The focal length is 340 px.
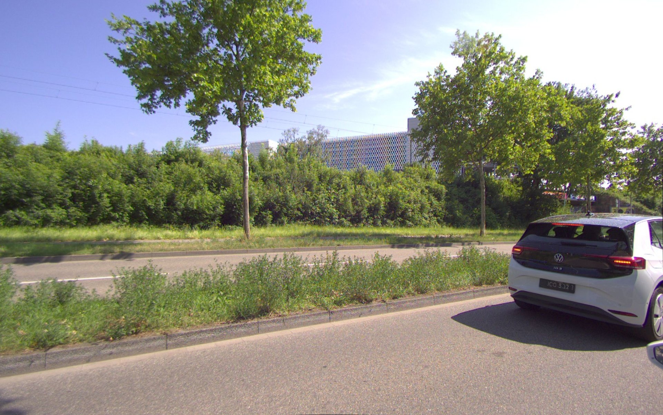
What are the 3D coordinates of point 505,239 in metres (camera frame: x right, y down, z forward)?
(2.49, 0.40, 4.95)

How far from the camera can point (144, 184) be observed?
77.1 ft

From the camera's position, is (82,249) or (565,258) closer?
(565,258)

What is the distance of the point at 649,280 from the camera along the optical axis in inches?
166

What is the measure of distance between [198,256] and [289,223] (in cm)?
1533

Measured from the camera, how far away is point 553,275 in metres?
4.23

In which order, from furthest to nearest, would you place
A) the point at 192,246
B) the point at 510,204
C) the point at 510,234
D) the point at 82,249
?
the point at 510,204 → the point at 192,246 → the point at 82,249 → the point at 510,234

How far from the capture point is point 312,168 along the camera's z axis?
31.5 m

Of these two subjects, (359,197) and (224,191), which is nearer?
(224,191)

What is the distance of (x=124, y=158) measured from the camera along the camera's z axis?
77.1ft

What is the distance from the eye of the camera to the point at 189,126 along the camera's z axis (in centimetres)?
1566

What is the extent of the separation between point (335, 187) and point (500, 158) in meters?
13.8

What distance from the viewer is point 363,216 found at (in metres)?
30.3

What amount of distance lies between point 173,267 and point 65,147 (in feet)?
77.3

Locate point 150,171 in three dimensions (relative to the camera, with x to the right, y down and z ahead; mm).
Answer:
(-12899, -2580, 23839)

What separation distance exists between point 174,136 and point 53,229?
13158 millimetres

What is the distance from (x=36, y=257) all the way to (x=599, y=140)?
32448mm

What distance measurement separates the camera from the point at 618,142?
1085 inches

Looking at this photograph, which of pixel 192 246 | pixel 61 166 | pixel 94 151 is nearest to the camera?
pixel 192 246

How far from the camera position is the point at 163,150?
27.9 metres

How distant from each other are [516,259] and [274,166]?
2823 cm

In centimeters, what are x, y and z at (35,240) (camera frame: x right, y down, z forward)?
(-1043, 102, 1189)

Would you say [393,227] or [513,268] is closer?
[513,268]
